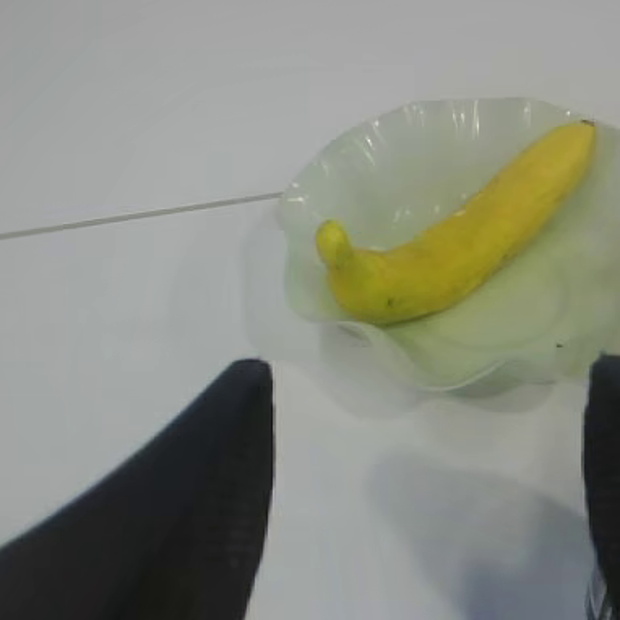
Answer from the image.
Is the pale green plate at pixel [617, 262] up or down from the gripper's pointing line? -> In gripper coordinates, the vertical direction toward the pale green plate at pixel [617, 262] is down.
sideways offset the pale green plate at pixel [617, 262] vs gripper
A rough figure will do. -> Measured left/right from the fingertips, the pale green plate at pixel [617, 262] sits 0.11 meters right.
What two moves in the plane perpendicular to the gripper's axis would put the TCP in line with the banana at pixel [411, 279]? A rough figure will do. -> The sideways and vertical offset from the gripper's axis to the banana at pixel [411, 279] is 0.01 meters left and 0.10 meters down.
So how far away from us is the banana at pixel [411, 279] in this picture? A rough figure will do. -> From the lens, the banana at pixel [411, 279] is about 0.39 meters away.
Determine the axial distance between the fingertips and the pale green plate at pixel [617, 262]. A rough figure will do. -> To be level with the pale green plate at pixel [617, 262], the gripper must still advance 0.30 meters.
